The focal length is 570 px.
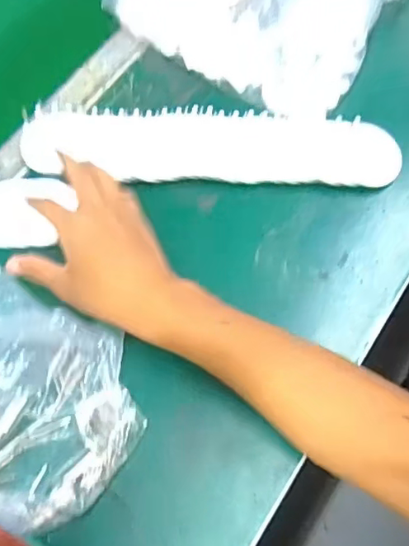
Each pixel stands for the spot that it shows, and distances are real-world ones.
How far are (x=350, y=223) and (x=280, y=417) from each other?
8.01 inches

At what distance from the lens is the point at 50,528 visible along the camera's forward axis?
369 mm

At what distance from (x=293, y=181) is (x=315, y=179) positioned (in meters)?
0.020

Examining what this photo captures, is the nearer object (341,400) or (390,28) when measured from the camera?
(341,400)

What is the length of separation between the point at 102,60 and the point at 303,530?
82.9 cm

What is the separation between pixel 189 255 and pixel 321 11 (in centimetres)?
27.5

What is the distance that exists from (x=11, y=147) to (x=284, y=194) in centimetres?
26.1

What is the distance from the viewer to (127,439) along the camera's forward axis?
0.396 metres

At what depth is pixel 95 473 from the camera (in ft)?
1.286

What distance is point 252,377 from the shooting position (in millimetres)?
372

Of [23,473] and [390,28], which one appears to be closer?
[23,473]

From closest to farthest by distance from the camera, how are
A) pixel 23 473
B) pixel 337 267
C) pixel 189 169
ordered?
pixel 23 473 < pixel 337 267 < pixel 189 169

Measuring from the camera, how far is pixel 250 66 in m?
0.582

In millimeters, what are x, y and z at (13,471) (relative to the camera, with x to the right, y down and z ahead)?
(-134, 140, 385)

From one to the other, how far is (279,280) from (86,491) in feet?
0.732

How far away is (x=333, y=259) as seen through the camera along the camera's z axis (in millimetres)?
477

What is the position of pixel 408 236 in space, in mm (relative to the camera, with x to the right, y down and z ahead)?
(171, -28, 480)

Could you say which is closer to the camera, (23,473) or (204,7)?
(23,473)

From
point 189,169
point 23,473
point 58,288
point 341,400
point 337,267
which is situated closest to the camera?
point 341,400

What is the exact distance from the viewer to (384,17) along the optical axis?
60.9cm

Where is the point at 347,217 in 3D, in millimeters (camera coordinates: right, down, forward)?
(124, -45, 499)

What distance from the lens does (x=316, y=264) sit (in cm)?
47.4

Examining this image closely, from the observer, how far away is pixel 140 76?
1.947 feet
